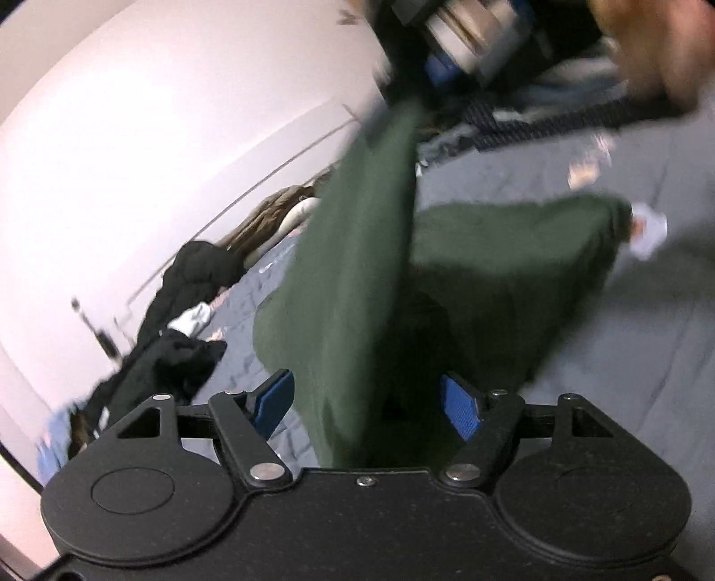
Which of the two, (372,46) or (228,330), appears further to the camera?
(372,46)

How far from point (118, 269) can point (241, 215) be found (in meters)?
0.802

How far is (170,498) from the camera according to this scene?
4.7cm

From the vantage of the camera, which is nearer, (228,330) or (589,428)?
(589,428)

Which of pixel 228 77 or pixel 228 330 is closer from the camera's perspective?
pixel 228 330

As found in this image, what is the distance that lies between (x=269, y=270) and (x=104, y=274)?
1.274 metres

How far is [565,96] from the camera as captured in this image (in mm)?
390

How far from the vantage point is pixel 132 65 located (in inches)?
50.58

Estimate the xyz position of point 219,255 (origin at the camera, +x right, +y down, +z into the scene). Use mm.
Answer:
(-632, -169, 1341)

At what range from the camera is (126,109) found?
4.440 ft

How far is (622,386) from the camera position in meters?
0.139

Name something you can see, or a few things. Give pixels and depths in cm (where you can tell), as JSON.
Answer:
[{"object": "dark green garment", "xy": [358, 277]}, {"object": "grey quilted bed", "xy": [626, 358], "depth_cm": 14.9}]

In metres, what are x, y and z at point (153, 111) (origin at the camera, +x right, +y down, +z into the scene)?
(-1.223, -1.056, 1.426)

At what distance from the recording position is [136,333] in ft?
5.288

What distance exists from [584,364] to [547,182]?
0.983ft

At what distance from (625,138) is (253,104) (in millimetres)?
1875

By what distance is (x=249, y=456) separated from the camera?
6.7cm

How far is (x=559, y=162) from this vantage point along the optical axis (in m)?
0.394
